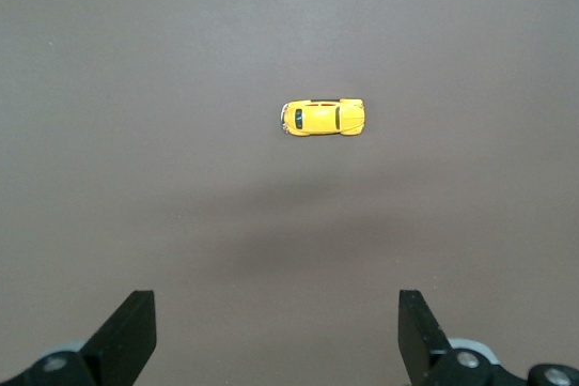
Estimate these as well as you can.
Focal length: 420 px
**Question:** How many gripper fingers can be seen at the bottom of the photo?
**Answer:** Two gripper fingers can be seen.

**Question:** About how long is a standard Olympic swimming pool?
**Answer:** A standard Olympic swimming pool is 50 metres long.

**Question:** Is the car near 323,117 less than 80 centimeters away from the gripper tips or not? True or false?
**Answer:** True

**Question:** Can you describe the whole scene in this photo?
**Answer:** A small yellow toy car lies on a plain grey-brown surface, seen from above. Two black gripper fingers reach in from the bottom corners, and a soft shadow falls across the middle of the surface.

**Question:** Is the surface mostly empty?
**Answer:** Yes, mostly empty.

